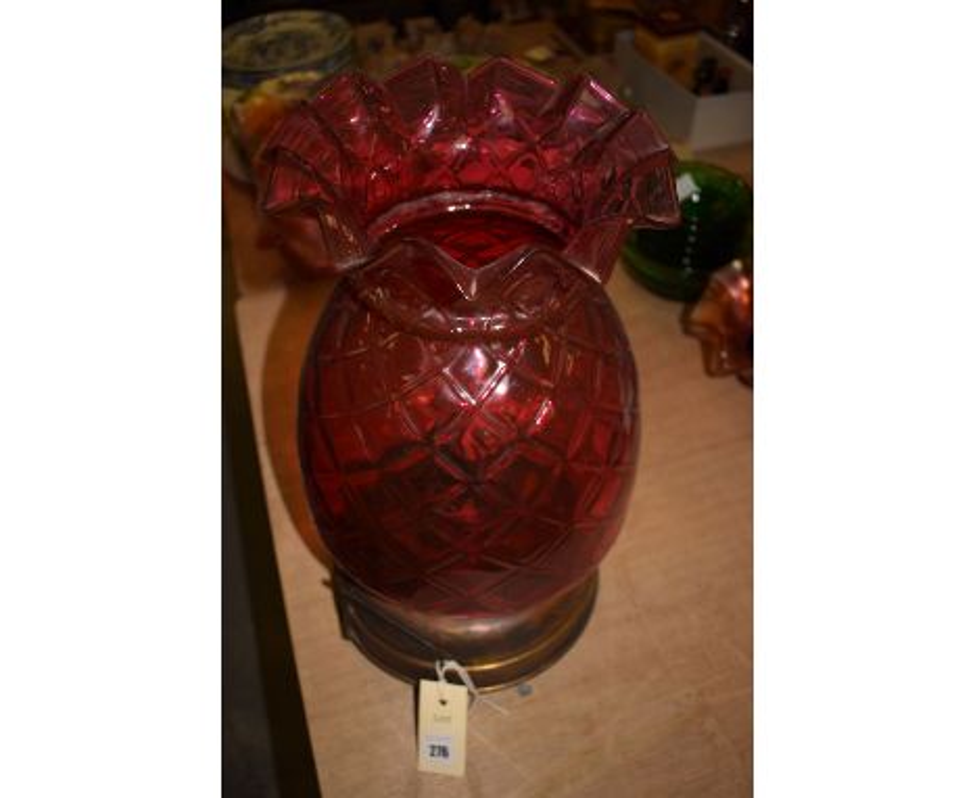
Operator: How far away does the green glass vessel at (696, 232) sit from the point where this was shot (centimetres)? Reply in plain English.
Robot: The estimated depth of the green glass vessel at (696, 232) from the camera is 106.1 centimetres.
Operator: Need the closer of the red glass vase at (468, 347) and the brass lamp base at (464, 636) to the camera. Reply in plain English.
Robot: Of the red glass vase at (468, 347) and the brass lamp base at (464, 636), the shallower in depth is the red glass vase.
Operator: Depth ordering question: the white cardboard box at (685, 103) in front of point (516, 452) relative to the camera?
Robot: no
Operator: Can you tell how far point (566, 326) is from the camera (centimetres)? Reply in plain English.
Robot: In camera coordinates, point (566, 326) has a depth of 69.9 centimetres.
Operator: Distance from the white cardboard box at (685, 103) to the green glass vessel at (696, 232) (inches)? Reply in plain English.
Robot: Measured in 3D, the distance from the green glass vessel at (696, 232) to the white cardboard box at (685, 103) is 6.9 inches.
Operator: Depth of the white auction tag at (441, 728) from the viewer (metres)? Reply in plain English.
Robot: The estimated depth of the white auction tag at (441, 728) from the camera is 0.772 metres.
